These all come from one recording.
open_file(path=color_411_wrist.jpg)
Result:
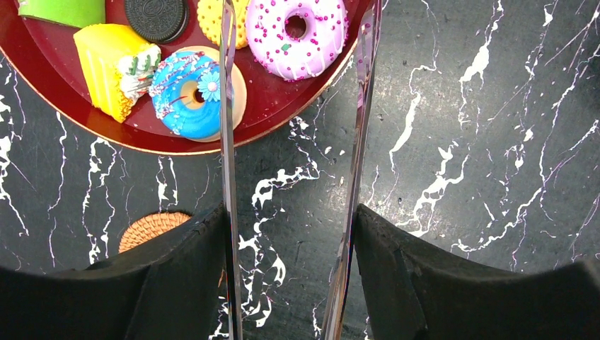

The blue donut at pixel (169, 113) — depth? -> 8.6 in
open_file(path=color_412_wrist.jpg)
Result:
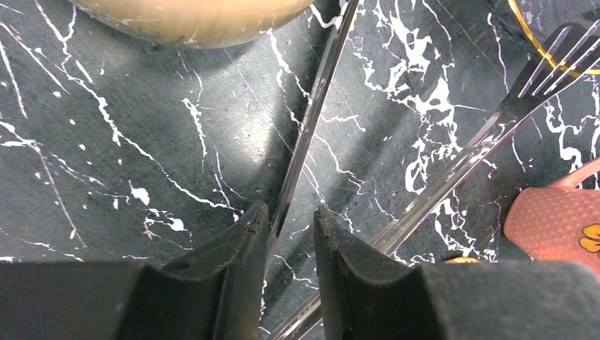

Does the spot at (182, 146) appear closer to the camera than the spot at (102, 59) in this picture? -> no
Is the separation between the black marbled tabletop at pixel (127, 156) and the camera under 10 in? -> yes
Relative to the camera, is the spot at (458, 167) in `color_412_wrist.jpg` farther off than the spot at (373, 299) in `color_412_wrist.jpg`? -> yes
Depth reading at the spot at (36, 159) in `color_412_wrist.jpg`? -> 4.7 in
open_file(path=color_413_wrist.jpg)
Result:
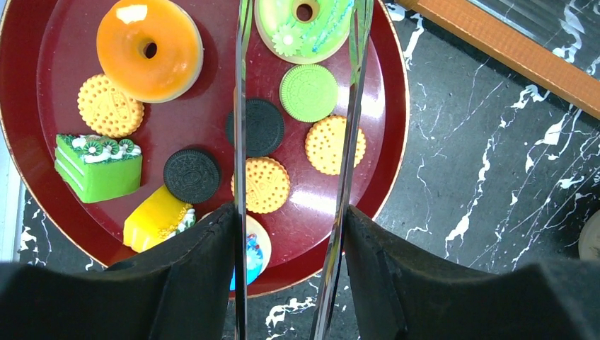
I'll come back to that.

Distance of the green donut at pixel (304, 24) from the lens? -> 7.6 in
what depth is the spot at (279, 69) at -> 9.3 in
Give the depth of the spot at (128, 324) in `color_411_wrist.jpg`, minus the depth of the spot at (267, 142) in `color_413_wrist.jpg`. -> -7.0 in
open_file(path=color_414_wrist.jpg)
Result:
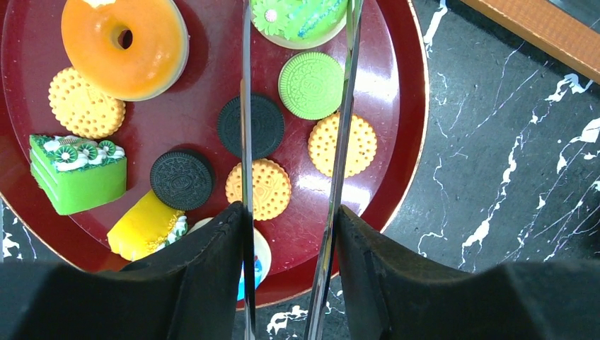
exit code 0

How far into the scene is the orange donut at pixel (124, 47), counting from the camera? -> 7.4 in
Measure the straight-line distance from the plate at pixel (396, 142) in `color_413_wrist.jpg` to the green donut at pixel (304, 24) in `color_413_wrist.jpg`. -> 4.3 in
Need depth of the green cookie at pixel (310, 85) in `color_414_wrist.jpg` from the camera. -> 7.9 in
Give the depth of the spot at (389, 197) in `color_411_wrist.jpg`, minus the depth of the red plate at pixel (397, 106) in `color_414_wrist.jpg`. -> 1.7 in
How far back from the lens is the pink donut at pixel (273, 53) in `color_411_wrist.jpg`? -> 7.8 in
